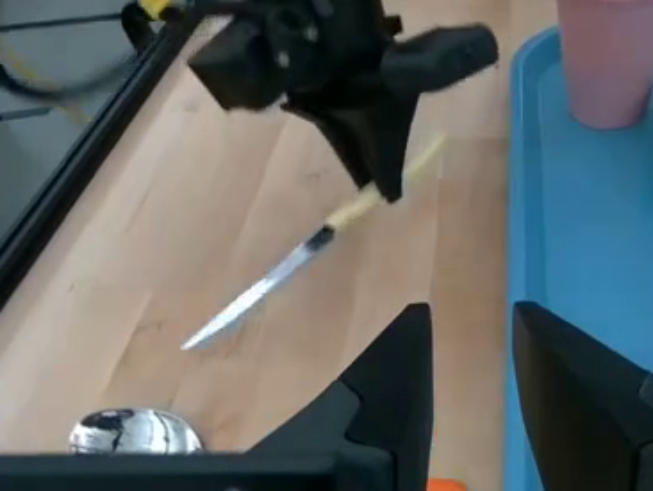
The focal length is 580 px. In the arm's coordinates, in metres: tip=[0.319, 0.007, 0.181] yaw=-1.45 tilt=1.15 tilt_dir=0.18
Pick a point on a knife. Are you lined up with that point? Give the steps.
Knife: pixel (268, 275)
Where the gripper would land if lowered vertically: below the picture
Gap right in the picture ≈ -0.138 m
Gap up in the picture ≈ 0.191 m
Picture right, in the arm's axes = (cos(yaw), sin(yaw)) = (cos(-1.45), sin(-1.45)) = (0.121, -0.993)
Picture up, in the arm's axes = (-sin(yaw), cos(yaw)) = (0.993, 0.121)
Move = gap right × picture right + gap up × picture up = -0.138 × (0.121, -0.993) + 0.191 × (0.993, 0.121) = (0.173, 0.160) m
New position = tip + move = (0.319, 0.007) + (0.173, 0.160) = (0.492, 0.167) m
Distance to move = √(0.173² + 0.160²) = 0.236 m
Lined up (within 0.02 m)? 0.236 ≥ 0.02, so no
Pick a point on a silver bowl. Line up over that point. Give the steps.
Silver bowl: pixel (127, 431)
Where the gripper would land if lowered vertically: below the picture
Gap right in the picture ≈ -0.188 m
Gap up in the picture ≈ 0.074 m
Picture right, in the arm's axes = (cos(yaw), sin(yaw)) = (cos(-1.45), sin(-1.45)) = (0.121, -0.993)
Picture up, in the arm's axes = (-sin(yaw), cos(yaw)) = (0.993, 0.121)
Move = gap right × picture right + gap up × picture up = -0.188 × (0.121, -0.993) + 0.074 × (0.993, 0.121) = (0.051, 0.196) m
New position = tip + move = (0.319, 0.007) + (0.051, 0.196) = (0.370, 0.203) m
Distance to move = √(0.051² + 0.196²) = 0.203 m
Lined up before the move (within 0.02 m)? 0.203 ≥ 0.02, so no
